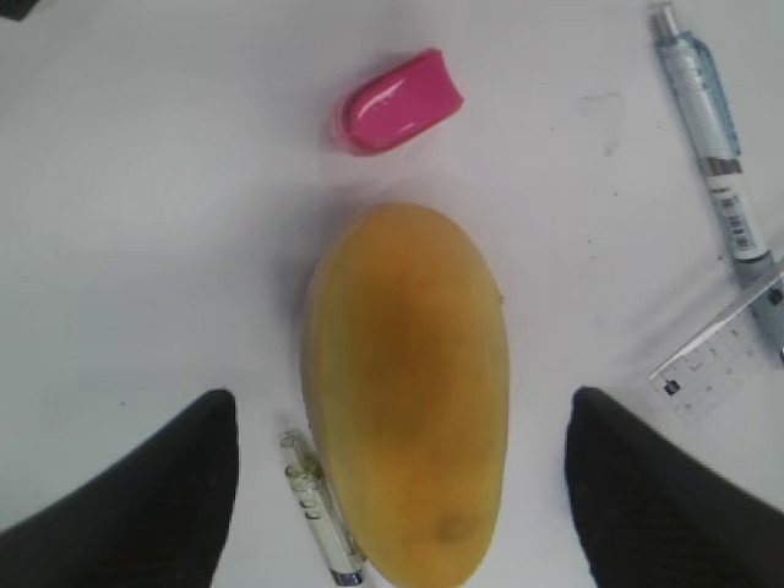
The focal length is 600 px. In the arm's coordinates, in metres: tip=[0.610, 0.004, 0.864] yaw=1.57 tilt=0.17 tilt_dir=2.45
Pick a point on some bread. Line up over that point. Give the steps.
Bread: at (410, 392)
Where the gripper would land: (388, 369)
Error right in the picture ≈ 0.005 m
Error up in the picture ≈ -0.006 m
Picture right, in the arm's axes = (cos(yaw), sin(yaw)) = (cos(1.57), sin(1.57)) = (0.001, 1.000)
Picture up, in the arm's axes = (-sin(yaw), cos(yaw)) = (-1.000, 0.001)
Move = error right · picture right + error up · picture up = 0.005 · (0.001, 1.000) + (-0.006) · (-1.000, 0.001) = (0.006, 0.005) m
Goal = tip + move = (0.610, 0.004) + (0.006, 0.005) = (0.616, 0.009) m
Distance to move = √(0.006² + 0.005²) = 0.008 m
Lined up already (within 0.02 m)? 0.008 < 0.02, so yes
